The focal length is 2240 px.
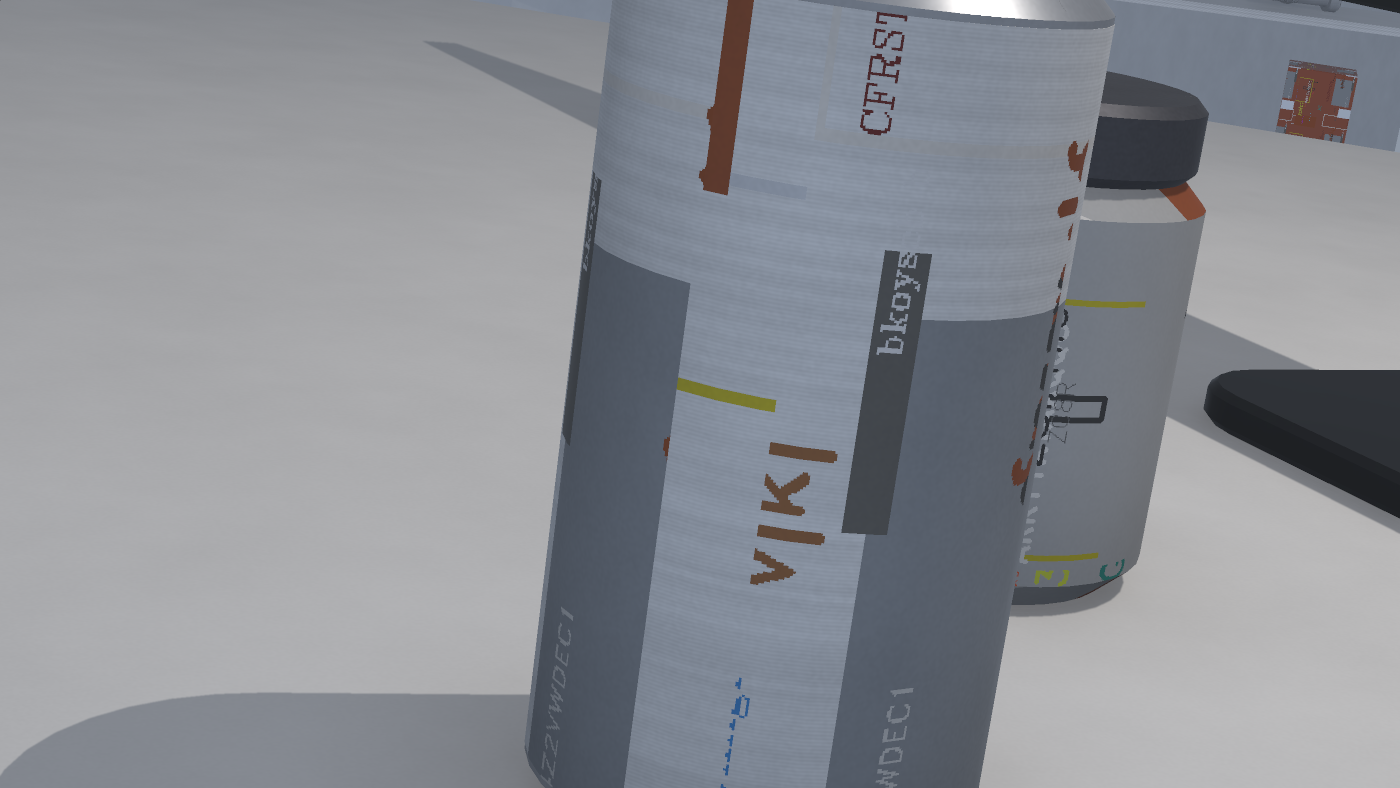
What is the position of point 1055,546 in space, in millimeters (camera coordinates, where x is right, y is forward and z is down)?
(65, 412, 28)

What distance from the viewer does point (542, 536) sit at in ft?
1.386

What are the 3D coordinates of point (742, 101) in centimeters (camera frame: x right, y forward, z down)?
(0.5, 27.2, -3.5)

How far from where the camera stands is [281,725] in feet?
1.079

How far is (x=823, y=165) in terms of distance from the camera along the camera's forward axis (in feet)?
0.888

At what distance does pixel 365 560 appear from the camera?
15.68 inches

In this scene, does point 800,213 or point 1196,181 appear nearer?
point 800,213

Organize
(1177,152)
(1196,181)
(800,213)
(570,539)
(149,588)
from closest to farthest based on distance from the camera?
(800,213)
(570,539)
(149,588)
(1177,152)
(1196,181)

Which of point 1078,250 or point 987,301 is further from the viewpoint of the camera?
point 1078,250

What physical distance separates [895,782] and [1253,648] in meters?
0.140

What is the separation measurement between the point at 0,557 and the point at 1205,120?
0.227 m

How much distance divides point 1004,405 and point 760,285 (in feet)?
0.122

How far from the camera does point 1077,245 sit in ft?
1.295

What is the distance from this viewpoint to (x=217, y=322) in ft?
1.768

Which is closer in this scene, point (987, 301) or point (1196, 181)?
point (987, 301)

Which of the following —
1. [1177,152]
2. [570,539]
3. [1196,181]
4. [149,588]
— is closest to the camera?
[570,539]

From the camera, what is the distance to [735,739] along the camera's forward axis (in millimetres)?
291

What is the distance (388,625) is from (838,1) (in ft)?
0.496

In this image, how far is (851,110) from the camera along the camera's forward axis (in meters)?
0.268

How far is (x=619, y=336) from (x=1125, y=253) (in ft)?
0.459

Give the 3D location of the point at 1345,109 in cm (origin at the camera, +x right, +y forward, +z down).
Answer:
(62.4, 216.9, -27.5)

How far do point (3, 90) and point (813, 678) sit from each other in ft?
1.959

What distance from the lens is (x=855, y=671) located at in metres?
0.289
